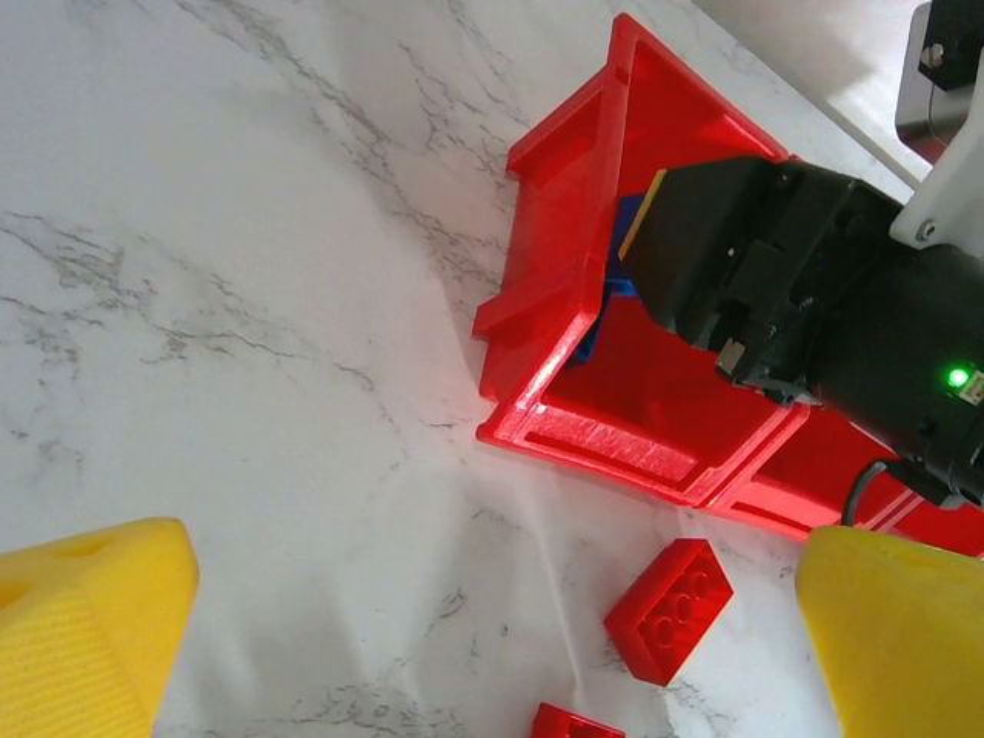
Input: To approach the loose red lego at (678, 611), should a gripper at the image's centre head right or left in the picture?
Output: right
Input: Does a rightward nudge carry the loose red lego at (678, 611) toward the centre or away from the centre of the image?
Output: away from the centre
